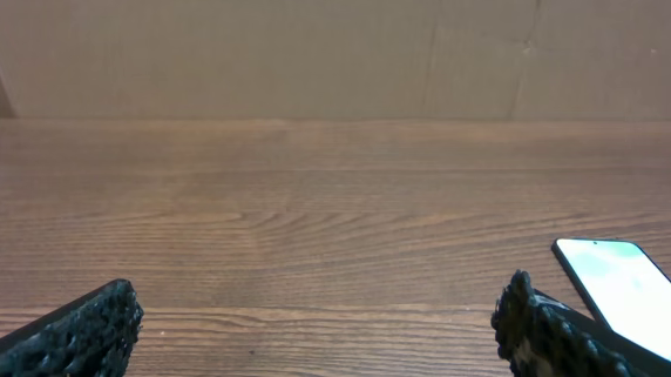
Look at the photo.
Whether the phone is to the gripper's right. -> yes
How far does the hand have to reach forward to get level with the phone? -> 5.9 inches
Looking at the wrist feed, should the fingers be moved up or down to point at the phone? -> down
